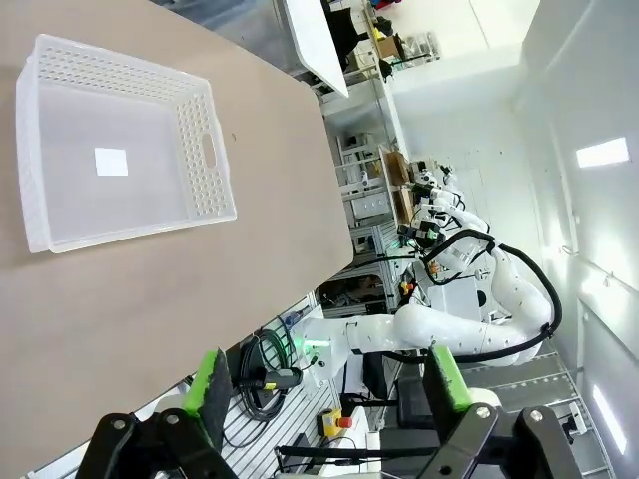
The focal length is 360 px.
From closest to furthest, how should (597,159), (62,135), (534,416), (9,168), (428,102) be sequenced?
(534,416), (9,168), (62,135), (597,159), (428,102)

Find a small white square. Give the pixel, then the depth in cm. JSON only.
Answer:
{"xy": [110, 161], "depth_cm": 38.6}

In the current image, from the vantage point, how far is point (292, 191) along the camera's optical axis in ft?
2.759

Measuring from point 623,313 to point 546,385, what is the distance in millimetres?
1695

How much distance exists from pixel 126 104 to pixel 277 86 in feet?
1.695

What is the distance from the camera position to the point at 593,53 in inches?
74.74

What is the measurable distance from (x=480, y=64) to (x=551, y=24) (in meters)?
1.232

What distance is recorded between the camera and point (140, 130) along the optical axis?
0.438m

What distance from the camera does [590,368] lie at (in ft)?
9.514

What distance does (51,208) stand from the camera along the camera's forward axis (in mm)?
304

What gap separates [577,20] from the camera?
1.918 metres

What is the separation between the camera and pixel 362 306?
8.836 ft

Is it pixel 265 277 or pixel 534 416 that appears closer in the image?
pixel 534 416

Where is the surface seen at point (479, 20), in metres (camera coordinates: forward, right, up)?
(3.983, 2.220, 3.104)

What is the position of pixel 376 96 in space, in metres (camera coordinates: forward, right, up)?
(3.885, 0.662, 1.705)

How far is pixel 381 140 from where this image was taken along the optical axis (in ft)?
14.833

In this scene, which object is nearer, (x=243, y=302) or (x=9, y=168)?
(x=9, y=168)

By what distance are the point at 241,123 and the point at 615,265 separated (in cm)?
313.3
